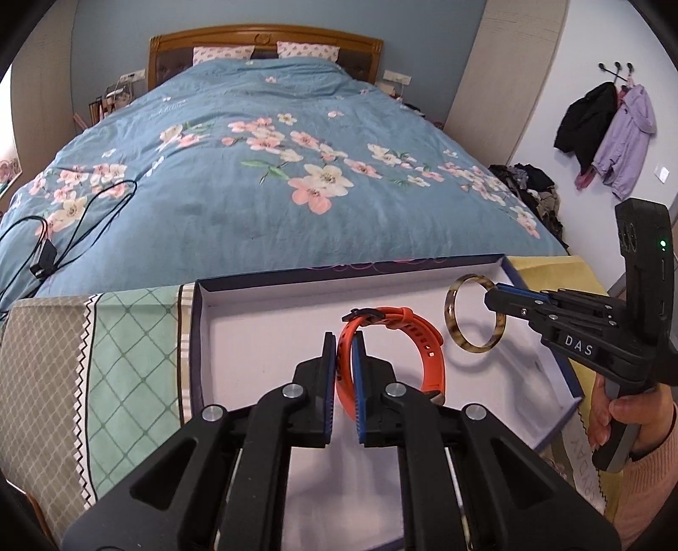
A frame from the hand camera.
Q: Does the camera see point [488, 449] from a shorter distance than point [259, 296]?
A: yes
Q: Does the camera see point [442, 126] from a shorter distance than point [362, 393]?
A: no
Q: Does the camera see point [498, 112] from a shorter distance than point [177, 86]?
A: no
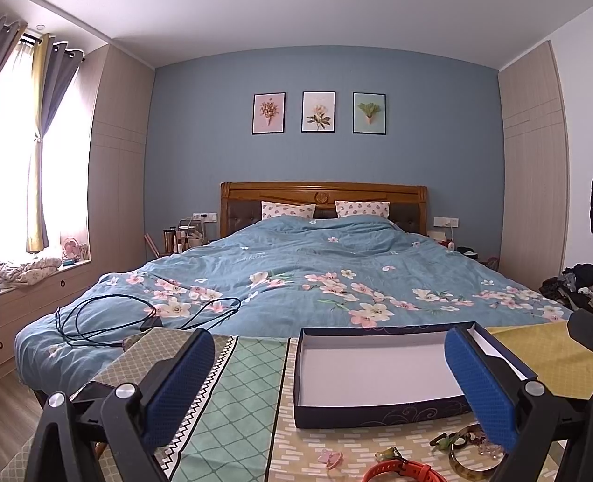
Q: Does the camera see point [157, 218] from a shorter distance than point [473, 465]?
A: no
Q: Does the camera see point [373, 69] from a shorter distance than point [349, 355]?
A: no
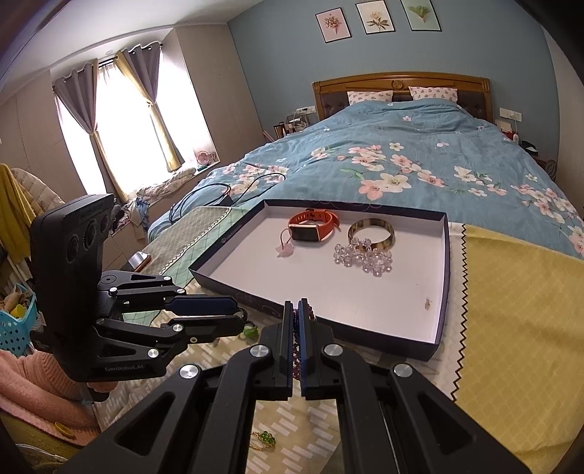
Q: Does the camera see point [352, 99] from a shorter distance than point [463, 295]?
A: no
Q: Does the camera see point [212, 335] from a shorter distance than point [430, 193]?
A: yes
